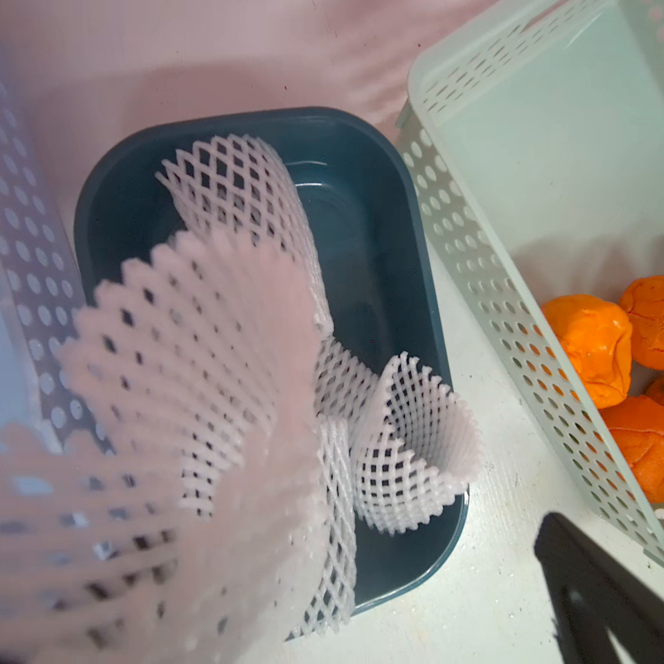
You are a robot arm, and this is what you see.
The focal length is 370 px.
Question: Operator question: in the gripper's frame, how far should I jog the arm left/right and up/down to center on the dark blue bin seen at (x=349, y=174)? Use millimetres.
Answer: 5 millimetres left, 63 millimetres up.

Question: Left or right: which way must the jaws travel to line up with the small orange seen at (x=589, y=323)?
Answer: Right.

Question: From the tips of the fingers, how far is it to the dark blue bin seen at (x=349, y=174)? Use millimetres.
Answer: Around 191 millimetres.

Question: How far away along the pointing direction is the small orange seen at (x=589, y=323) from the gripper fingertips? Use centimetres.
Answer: Around 14.5 centimetres.

